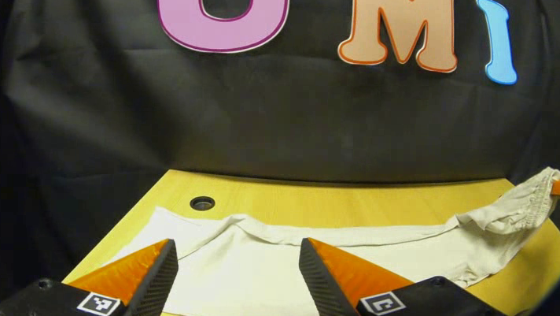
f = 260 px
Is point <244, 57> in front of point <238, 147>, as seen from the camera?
Yes
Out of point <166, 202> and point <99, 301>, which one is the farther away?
Point <166, 202>
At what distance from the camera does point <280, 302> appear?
About 11.9 inches
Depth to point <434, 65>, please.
About 17.6 inches
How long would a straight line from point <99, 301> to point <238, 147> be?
About 20.0 inches
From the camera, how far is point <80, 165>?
About 19.2 inches
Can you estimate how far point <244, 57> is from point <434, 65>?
About 16.4 inches
